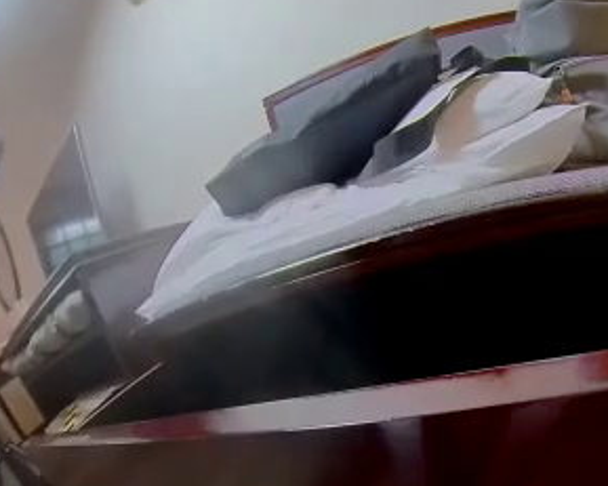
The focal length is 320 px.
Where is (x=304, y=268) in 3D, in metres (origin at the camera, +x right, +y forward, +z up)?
(0.000, 0.315, -0.023)

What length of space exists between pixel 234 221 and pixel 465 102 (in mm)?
429

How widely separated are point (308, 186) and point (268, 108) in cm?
48.0

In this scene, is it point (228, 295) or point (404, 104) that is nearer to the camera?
point (228, 295)

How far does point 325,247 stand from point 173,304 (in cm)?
25.3

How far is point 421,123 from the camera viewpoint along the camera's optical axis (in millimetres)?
367

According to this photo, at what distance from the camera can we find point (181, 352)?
43.1cm

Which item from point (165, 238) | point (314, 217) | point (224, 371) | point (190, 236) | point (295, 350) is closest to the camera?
point (295, 350)

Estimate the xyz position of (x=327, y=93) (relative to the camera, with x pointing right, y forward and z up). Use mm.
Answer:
(39, 876, 385)

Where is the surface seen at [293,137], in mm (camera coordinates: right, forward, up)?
(-21, 540, 162)

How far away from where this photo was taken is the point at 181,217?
4.132ft

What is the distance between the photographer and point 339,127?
1.731ft

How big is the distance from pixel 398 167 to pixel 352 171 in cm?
18.6

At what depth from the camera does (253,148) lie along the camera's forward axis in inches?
22.79

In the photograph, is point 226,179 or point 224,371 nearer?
point 224,371

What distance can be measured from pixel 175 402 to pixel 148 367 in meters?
0.078

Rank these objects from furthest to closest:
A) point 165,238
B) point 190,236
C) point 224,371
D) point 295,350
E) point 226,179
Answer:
point 165,238 → point 190,236 → point 226,179 → point 224,371 → point 295,350

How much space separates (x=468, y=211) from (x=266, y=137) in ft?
1.342

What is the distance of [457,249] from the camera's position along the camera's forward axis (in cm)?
24.1

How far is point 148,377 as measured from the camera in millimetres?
434

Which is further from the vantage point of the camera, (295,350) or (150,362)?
(150,362)

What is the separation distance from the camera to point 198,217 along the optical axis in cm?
73.9

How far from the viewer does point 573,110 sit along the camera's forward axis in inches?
10.06
